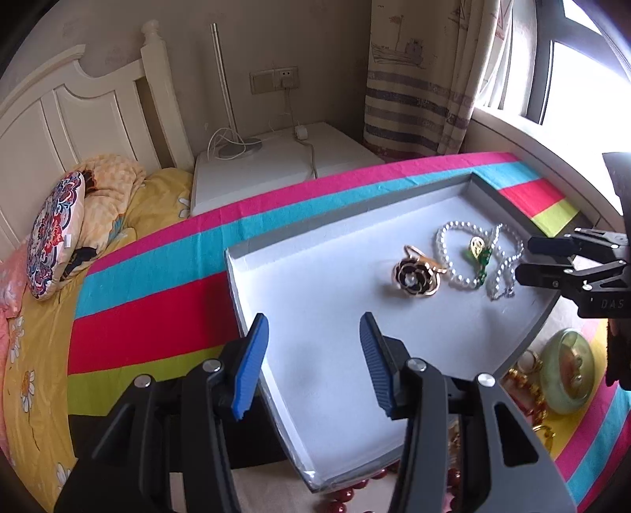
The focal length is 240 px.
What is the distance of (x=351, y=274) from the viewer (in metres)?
0.186

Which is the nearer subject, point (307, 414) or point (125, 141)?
point (307, 414)

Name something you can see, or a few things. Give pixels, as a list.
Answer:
- pale green jade bangle [568,373]

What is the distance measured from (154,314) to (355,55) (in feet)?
3.352

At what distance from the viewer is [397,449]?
9.9cm

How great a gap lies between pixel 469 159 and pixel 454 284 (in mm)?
295

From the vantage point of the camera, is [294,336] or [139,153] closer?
[294,336]

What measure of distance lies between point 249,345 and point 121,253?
254 millimetres

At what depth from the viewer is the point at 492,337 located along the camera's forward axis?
0.139 m

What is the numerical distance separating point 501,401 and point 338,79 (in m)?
1.015

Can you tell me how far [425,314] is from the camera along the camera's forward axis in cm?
15.9

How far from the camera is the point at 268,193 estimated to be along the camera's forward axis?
0.273m

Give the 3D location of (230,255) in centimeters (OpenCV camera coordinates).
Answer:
(-6.4, -0.3, 17.6)

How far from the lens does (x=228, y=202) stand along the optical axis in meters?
0.515

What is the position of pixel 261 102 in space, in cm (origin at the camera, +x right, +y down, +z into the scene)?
(-19.0, -55.9, 71.7)

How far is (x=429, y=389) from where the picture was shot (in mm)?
63

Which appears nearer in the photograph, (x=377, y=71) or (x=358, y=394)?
(x=358, y=394)

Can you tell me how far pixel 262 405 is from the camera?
0.426ft
